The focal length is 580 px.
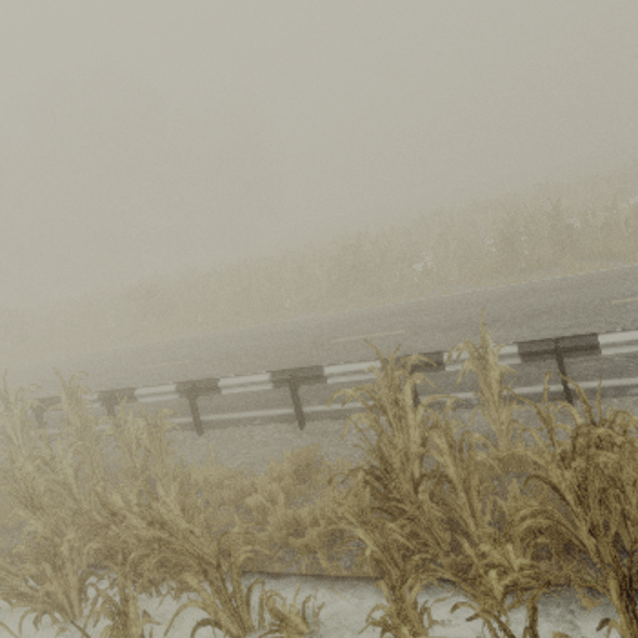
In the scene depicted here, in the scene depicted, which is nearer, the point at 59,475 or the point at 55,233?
the point at 59,475

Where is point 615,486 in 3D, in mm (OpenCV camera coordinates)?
(2500, 1360, 5404)

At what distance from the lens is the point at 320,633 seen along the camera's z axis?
6.17 m

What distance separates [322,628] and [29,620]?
4058mm

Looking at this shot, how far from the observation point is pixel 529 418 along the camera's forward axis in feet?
27.5

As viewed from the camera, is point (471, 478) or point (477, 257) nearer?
point (471, 478)

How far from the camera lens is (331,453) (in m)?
8.86

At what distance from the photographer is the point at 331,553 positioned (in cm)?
677

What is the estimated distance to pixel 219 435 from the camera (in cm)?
1057

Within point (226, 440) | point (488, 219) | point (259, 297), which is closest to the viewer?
point (226, 440)

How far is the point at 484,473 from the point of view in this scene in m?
6.71

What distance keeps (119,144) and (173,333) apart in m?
27.3

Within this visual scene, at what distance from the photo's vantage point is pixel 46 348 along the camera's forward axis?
25.1 metres

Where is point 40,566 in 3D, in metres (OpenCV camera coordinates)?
(-3.08, 2.64, 6.75)

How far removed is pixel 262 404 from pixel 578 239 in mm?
12388

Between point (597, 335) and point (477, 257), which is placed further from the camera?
point (477, 257)

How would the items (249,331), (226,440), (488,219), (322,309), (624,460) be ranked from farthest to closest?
(488,219), (322,309), (249,331), (226,440), (624,460)

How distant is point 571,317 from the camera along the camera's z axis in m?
11.3

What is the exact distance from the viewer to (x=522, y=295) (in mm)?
13896
